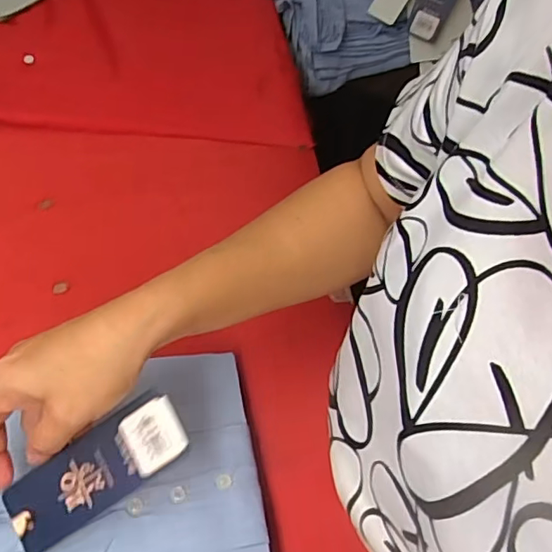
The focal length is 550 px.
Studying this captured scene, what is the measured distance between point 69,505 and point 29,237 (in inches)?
10.66

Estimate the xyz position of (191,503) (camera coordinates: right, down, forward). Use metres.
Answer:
(-0.056, 0.151, 0.374)

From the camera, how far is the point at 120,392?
31.6 centimetres

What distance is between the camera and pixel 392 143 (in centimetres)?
34.1

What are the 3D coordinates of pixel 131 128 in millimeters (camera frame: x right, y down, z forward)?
(-160, -163, 600)

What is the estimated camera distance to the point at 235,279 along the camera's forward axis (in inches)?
13.66

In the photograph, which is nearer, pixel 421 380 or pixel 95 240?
pixel 421 380

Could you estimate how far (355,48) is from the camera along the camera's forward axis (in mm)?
809

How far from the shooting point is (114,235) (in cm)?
51.8

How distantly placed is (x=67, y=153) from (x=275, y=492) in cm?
39.4

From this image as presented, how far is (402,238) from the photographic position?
0.938 feet

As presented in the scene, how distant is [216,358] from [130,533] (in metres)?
0.141

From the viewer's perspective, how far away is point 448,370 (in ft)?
0.843

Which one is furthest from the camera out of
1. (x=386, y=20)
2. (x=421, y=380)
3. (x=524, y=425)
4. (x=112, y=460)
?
(x=386, y=20)

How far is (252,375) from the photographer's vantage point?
45.5 centimetres

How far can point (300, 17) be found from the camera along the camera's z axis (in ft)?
2.532

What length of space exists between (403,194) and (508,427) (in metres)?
0.157

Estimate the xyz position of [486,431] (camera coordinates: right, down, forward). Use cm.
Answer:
(9.1, 6.7, 24.1)

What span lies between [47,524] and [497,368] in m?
0.274

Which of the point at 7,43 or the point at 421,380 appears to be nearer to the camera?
the point at 421,380

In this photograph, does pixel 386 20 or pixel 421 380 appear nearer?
pixel 421 380

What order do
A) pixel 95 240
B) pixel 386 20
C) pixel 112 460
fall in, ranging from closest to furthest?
pixel 112 460 < pixel 95 240 < pixel 386 20

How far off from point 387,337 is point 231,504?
6.90 inches
